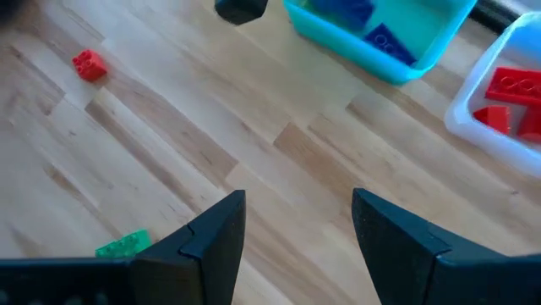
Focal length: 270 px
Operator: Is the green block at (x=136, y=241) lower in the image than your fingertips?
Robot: Yes.
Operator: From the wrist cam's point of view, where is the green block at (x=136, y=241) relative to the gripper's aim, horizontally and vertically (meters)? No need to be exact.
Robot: 0.19 m to the left and 0.17 m down should do it.
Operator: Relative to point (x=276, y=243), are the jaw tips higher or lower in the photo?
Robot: The jaw tips are higher in the photo.
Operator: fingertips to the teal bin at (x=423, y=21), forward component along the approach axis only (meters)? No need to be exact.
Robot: I'd say 0.29 m.
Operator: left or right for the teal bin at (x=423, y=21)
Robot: My answer: right.
